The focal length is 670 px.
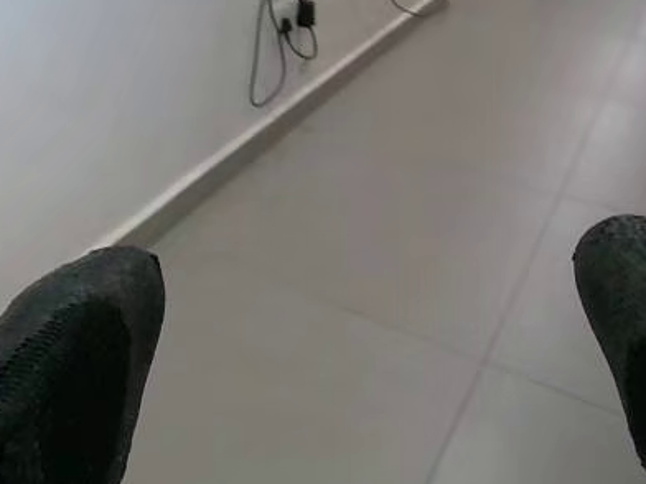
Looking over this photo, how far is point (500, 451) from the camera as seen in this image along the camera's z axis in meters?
0.951

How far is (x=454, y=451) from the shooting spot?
37.48 inches

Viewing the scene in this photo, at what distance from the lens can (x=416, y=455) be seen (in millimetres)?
951

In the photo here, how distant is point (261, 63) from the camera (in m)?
1.386

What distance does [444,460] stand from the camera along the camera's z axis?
94.5 centimetres

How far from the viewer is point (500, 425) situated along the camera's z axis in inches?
38.44

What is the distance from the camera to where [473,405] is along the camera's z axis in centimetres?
99.9

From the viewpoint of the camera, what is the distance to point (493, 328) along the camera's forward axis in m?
1.101
